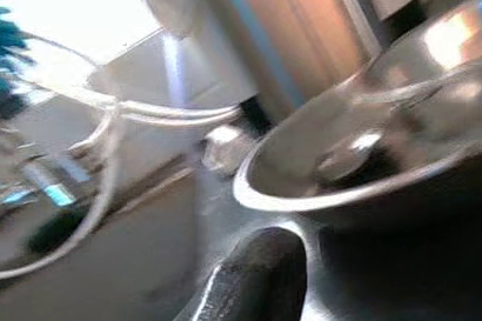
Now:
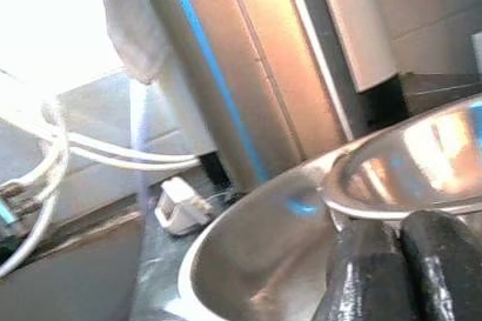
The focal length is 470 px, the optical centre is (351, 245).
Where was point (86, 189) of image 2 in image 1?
[140, 154]
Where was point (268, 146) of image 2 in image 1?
[302, 78]
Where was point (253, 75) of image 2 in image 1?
[280, 10]
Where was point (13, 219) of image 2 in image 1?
[87, 177]
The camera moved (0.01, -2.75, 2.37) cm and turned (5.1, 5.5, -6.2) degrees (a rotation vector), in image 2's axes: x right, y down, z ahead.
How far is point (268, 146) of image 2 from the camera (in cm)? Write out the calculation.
Same point in image 1: (302, 78)
Lens distortion: small
Corrected for the turn = (302, 78) rotated by (-5.1, -5.5, 6.2) degrees = (274, 115)
Disparity in y = 115 − 146 = -31 px
Pixels from centre = 115 − 245 = -130 px
Depth = (focal length × move down − pixels from centre × move ahead) ÷ disparity = (470 × (-2.75) − (-130) × 2.37) ÷ (-31) = (-1292.5 − (-308.1)) ÷ (-31) = -984.4 ÷ (-31) = 31.8 cm
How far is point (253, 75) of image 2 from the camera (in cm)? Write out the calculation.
Same point in image 1: (280, 10)
Lens distortion: small
Corrected for the turn = (280, 10) rotated by (-5.1, -5.5, 6.2) degrees = (260, 48)
Disparity in y = 48 − 75 = -27 px
Pixels from centre = 48 − 245 = -197 px
Depth = (focal length × move down − pixels from centre × move ahead) ÷ disparity = (470 × (-2.75) − (-197) × 2.37) ÷ (-27) = (-1292.5 − (-466.89)) ÷ (-27) = -825.61 ÷ (-27) = 30.6 cm
